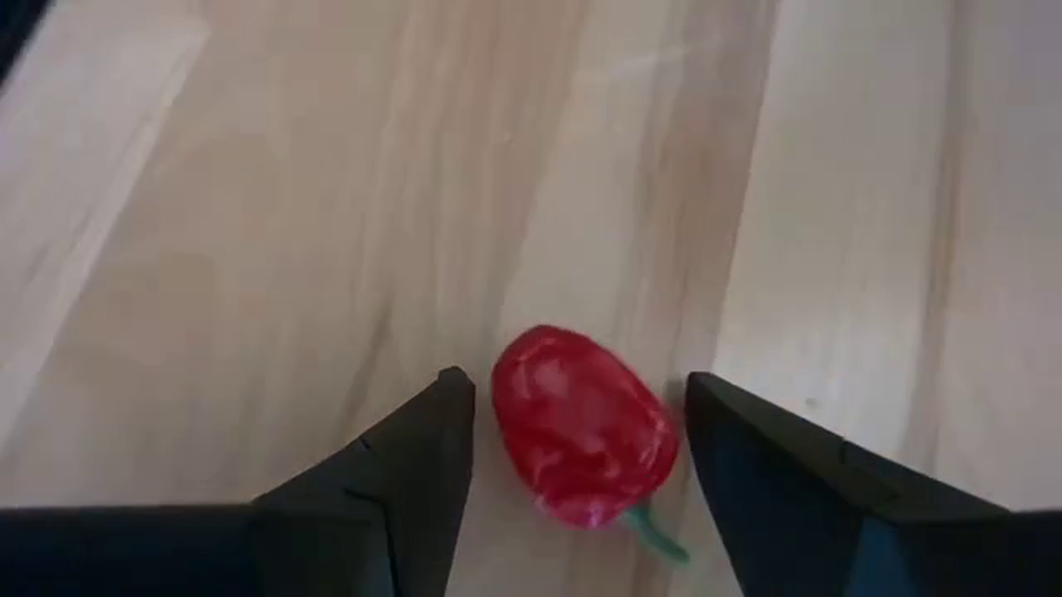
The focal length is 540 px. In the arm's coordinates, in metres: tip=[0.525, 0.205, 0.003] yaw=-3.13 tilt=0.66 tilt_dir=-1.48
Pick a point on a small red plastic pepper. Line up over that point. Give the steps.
Small red plastic pepper: at (588, 428)
Going straight down, the gripper lands at: (584, 393)
Gap right in the picture: about 0.000 m
Gap up in the picture: about -0.008 m
Picture right, in the arm's axes = (cos(yaw), sin(yaw)) = (cos(-3.13), sin(-3.13)) = (-1.000, -0.012)
Picture up, in the arm's axes = (-sin(yaw), cos(yaw)) = (0.012, -1.000)
Move = gap right * picture right + gap up * picture up = 0.000 * (-1.000, -0.012) + (-0.008) * (0.012, -1.000) = (0.000, 0.008) m
Goal = tip + move = (0.525, 0.205) + (0.000, 0.008) = (0.525, 0.213) m
Length of the move = sqrt(0.000^2 + 0.008^2) = 0.008 m
Lined up to begin with (within 0.02 m)? 0.008 < 0.02, so yes
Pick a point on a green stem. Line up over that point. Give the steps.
Green stem: at (643, 524)
Going straight down, the gripper lands at: (584, 393)
Gap right in the picture: about 0.011 m
Gap up in the picture: about -0.024 m
Picture right, in the arm's axes = (cos(yaw), sin(yaw)) = (cos(-3.13), sin(-3.13)) = (-1.000, -0.012)
Picture up, in the arm's axes = (-sin(yaw), cos(yaw)) = (0.012, -1.000)
Move = gap right * picture right + gap up * picture up = 0.011 * (-1.000, -0.012) + (-0.024) * (0.012, -1.000) = (-0.011, 0.024) m
Goal = tip + move = (0.525, 0.205) + (-0.011, 0.024) = (0.514, 0.229) m
Length of the move = sqrt((-0.011)^2 + 0.024^2) = 0.026 m
Lined up to begin with (within 0.02 m)? 0.026 >= 0.02, so no
